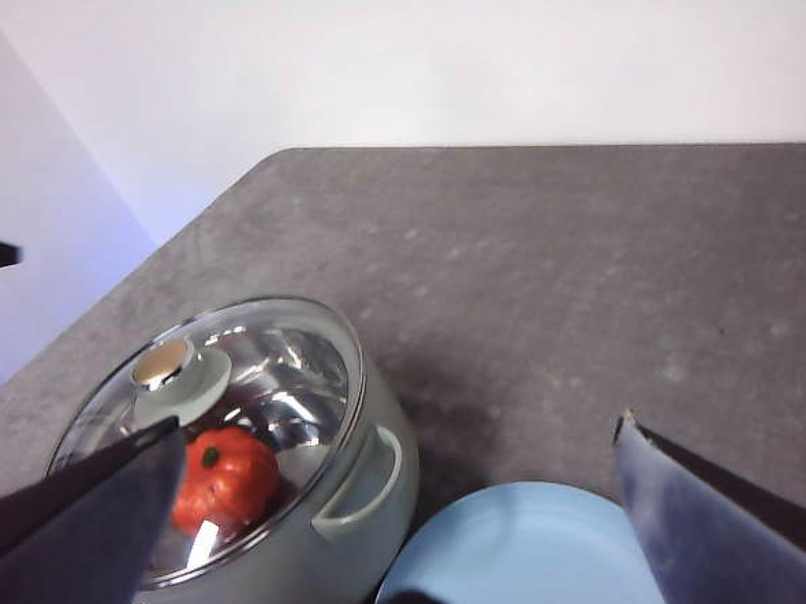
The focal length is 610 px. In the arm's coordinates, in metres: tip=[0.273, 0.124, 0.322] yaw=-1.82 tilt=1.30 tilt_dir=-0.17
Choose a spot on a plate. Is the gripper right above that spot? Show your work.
Plate: pixel (527, 563)
Where the gripper would land: below the image
Error right in the image ≈ 0.008 m
Error up in the image ≈ 0.134 m
Image right, in the arm's axes = (cos(yaw), sin(yaw)) = (cos(-1.82), sin(-1.82)) = (-0.247, -0.969)
Image up, in the arm's axes = (-sin(yaw), cos(yaw)) = (0.969, -0.247)
Move = error right × image right + error up × image up = 0.008 × (-0.247, -0.969) + 0.134 × (0.969, -0.247) = (0.128, -0.041) m
New position = tip + move = (0.273, 0.124) + (0.128, -0.041) = (0.401, 0.083) m
Distance to move = √(0.128² + (-0.041)²) = 0.134 m
Lined up (within 0.02 m)? 0.134 ≥ 0.02, so no
